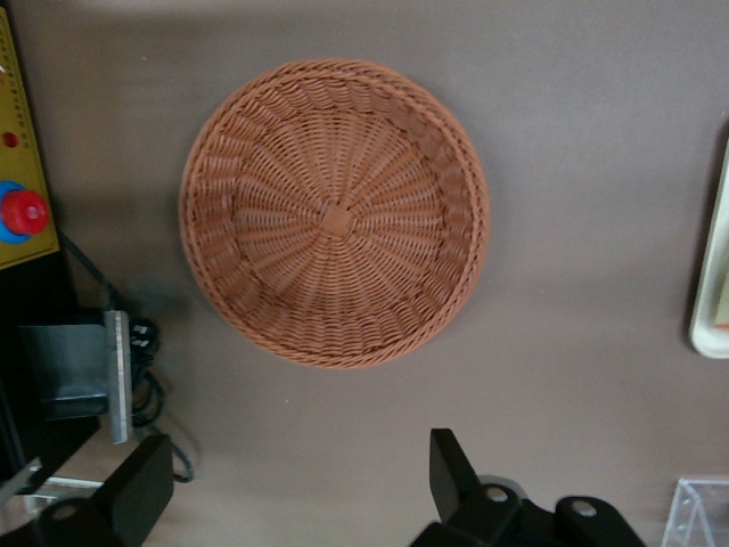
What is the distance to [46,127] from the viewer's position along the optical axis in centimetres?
45.3

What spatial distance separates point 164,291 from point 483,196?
1.187 feet

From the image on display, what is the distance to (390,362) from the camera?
516mm

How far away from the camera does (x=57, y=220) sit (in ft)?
1.581

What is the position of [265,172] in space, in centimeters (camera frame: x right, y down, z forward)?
(-10.2, -10.7, 44.4)

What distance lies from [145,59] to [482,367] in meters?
0.480

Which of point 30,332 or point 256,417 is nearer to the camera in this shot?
point 30,332

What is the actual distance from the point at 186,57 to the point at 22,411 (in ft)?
1.244

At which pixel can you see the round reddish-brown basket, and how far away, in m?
[336,215], 0.454 m

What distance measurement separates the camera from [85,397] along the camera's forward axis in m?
0.471

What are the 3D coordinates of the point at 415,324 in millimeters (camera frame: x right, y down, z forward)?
(48, 46, 451)

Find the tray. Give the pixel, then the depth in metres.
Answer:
[711,285], 0.467 metres

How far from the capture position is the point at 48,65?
1.429ft

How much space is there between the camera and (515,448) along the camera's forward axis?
1.782 feet

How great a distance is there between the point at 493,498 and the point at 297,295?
39.2cm

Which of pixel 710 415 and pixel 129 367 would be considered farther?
pixel 710 415

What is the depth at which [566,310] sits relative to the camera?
486mm

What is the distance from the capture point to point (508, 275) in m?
0.477

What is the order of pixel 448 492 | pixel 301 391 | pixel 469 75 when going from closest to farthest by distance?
pixel 448 492
pixel 469 75
pixel 301 391
